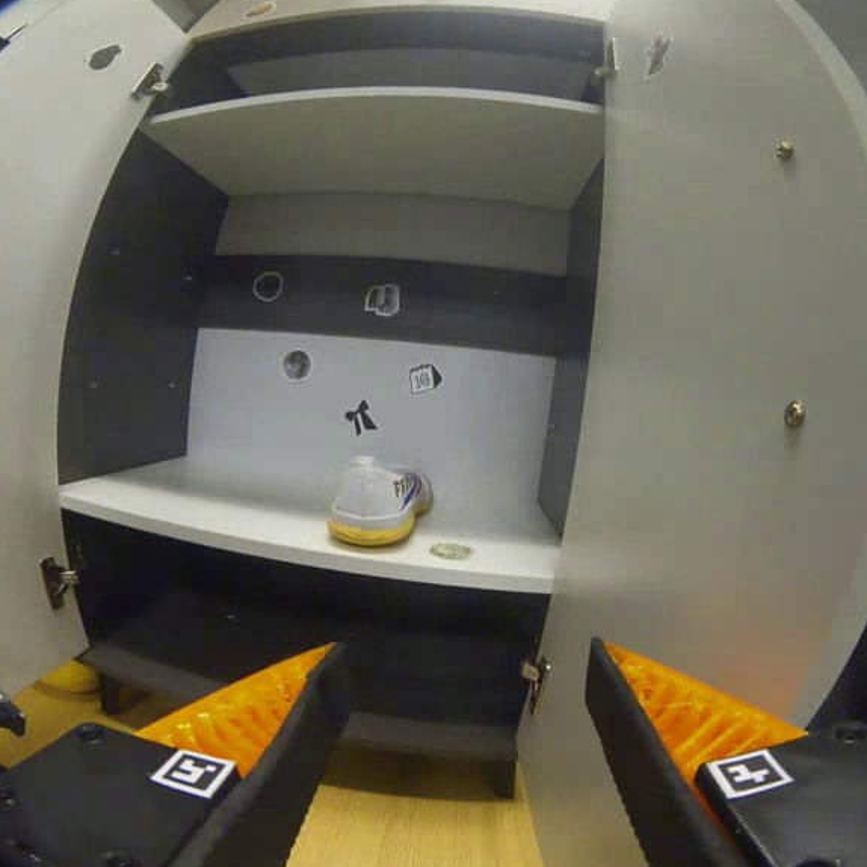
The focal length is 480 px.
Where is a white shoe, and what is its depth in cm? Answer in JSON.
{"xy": [385, 494], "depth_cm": 35.5}
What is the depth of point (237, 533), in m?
0.345
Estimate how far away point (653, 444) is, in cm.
20.5
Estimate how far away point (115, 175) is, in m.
0.296
